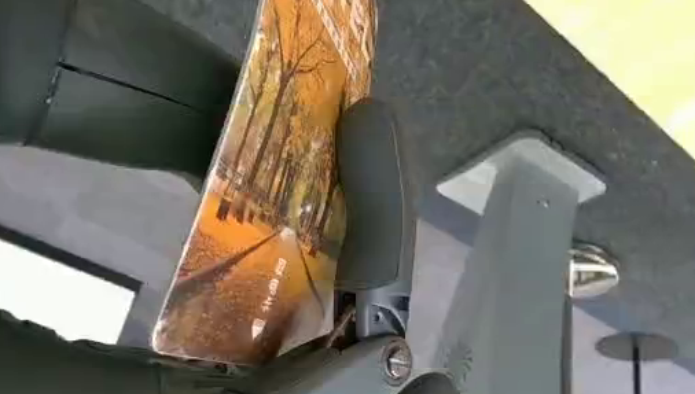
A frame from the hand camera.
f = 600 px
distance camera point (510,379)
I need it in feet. Around 3.8 feet
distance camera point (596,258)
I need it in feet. Around 5.6 feet
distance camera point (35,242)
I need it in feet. Around 8.3 feet
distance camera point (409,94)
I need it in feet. Around 4.3 feet
